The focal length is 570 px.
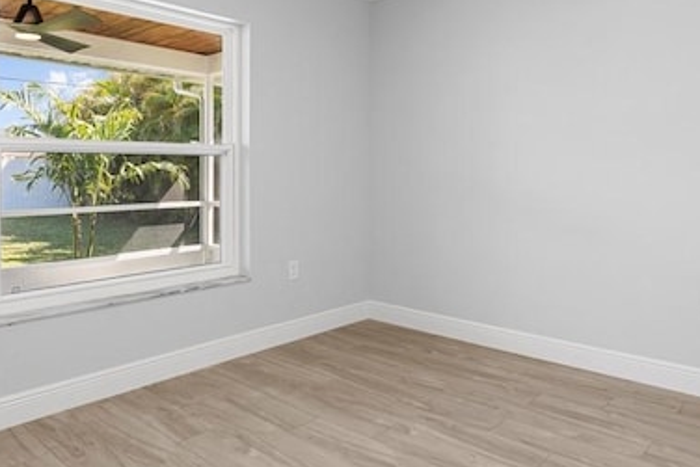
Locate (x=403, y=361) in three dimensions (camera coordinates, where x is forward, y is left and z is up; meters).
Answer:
(3.49, -0.33, -0.77)

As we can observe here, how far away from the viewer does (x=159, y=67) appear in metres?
3.44

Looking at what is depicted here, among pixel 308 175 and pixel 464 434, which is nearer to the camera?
pixel 464 434

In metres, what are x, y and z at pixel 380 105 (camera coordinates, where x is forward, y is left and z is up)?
(4.29, -0.25, 0.99)

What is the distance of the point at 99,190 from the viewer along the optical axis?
322 cm

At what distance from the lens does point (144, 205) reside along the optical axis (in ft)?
11.2

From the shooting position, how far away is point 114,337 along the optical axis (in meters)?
3.12

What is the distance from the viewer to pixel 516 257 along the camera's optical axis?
3532 mm

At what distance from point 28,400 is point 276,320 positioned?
4.80 ft

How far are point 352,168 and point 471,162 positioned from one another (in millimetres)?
972

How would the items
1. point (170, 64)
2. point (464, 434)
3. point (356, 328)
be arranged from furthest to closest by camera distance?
point (356, 328), point (170, 64), point (464, 434)

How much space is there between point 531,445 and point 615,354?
103 centimetres

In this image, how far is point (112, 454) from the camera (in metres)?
2.47

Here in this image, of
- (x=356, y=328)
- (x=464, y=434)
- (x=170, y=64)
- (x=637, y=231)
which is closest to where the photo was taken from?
(x=464, y=434)

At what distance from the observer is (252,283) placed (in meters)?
3.71

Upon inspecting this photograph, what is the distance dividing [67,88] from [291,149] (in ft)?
4.48

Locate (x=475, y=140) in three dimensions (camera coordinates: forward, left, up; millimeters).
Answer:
(3698, -849, 627)

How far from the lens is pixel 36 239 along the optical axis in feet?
9.90

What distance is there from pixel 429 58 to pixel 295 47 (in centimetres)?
94

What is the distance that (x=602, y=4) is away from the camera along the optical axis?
299 centimetres

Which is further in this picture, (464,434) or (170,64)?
(170,64)

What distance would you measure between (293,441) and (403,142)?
235 centimetres

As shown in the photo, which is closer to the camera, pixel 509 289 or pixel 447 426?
pixel 447 426
